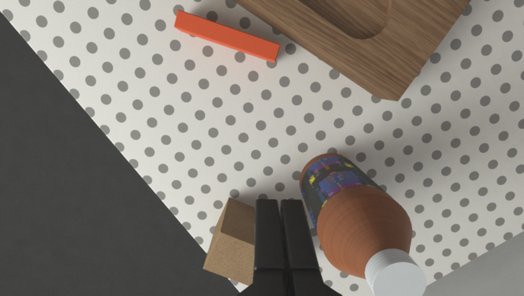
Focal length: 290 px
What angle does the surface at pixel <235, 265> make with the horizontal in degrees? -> 0
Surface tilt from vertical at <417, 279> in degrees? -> 90
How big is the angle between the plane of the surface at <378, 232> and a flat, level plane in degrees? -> 59
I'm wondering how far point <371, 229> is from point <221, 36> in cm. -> 20
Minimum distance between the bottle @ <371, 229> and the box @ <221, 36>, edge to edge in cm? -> 11
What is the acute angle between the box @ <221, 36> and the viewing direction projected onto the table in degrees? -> 70
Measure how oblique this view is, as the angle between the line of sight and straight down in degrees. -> 13
